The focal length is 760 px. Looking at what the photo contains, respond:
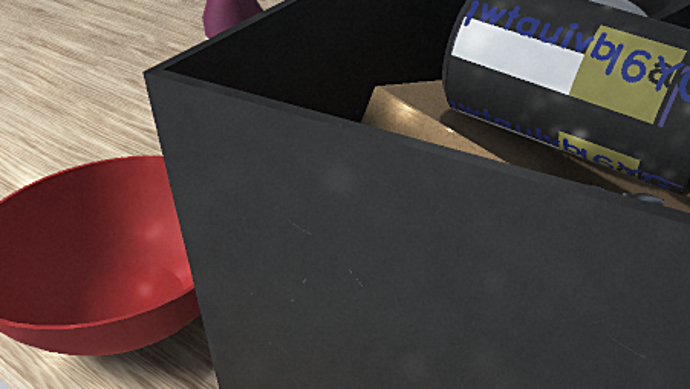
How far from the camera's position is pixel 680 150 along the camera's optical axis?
0.302 meters

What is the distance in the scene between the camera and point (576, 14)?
1.069 ft

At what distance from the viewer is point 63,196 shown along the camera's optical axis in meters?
0.566

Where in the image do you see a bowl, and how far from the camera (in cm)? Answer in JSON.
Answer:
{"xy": [81, 261], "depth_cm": 56.1}

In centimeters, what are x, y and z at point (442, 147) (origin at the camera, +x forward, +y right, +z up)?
(25.1, 3.2, 1.5)

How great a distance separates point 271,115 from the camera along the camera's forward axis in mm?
285

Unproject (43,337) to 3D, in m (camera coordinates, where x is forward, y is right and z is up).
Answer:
(0.427, -0.170, -0.081)

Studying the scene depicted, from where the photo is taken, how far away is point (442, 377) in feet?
0.990

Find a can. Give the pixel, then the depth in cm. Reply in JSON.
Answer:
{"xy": [595, 80], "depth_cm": 31.3}

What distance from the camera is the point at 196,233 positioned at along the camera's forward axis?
35.5 centimetres

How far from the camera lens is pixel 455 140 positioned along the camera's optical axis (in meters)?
0.347

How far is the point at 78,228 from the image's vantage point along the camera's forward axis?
1.867 feet
